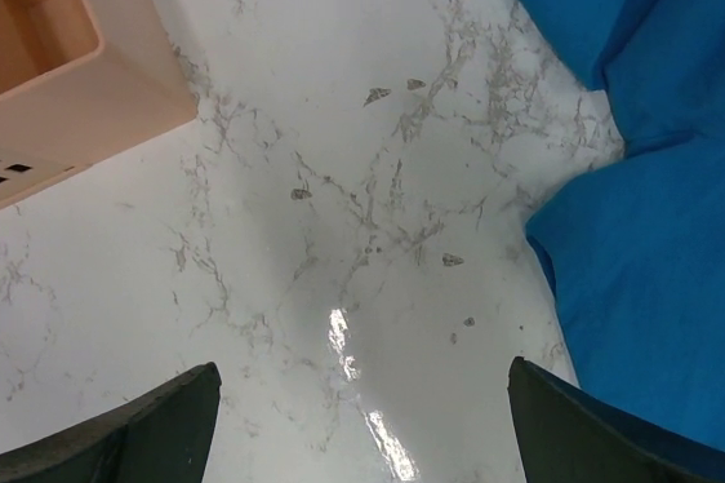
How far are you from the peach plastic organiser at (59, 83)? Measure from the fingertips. The peach plastic organiser at (59, 83) is 15.1 cm away.
